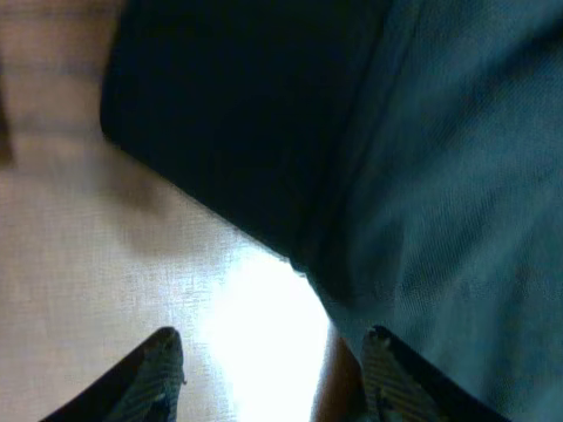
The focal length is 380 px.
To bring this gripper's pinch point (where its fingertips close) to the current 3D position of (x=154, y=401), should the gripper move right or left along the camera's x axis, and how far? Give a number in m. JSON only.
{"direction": "left", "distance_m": 0.023}

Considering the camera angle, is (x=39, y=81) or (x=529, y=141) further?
(x=529, y=141)

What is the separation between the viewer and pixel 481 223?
0.140m

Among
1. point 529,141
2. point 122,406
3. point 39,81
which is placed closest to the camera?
point 122,406

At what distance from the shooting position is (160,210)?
125 millimetres

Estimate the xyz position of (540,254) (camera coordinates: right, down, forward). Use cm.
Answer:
(10.1, 1.7, 14.9)

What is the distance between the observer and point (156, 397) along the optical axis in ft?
0.250

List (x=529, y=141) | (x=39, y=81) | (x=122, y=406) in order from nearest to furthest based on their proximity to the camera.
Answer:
(x=122, y=406)
(x=39, y=81)
(x=529, y=141)

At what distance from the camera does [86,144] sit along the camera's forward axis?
11.6 cm

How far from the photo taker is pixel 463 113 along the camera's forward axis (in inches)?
5.02

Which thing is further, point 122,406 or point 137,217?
point 137,217

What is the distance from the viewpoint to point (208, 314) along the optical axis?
0.452ft

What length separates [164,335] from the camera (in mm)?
85

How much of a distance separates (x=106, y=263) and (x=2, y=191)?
3.8 centimetres

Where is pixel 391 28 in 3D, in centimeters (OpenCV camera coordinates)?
(3.4, -5.7, 11.9)

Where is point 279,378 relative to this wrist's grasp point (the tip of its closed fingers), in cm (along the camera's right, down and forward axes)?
(0.2, 3.2, 5.4)

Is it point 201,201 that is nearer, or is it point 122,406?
point 122,406

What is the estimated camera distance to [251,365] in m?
0.146

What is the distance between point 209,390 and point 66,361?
0.176 ft

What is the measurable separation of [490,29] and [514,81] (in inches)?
0.74

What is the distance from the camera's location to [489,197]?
0.452 feet

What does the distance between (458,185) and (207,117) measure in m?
0.089

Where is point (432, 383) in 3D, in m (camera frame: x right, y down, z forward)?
(0.025, 0.029, 0.064)

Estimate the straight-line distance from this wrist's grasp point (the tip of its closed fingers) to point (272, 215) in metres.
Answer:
0.048

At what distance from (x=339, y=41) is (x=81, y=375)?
5.78 inches

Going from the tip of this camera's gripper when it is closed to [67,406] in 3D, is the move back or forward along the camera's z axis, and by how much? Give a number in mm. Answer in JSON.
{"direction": "back", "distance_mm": 37}
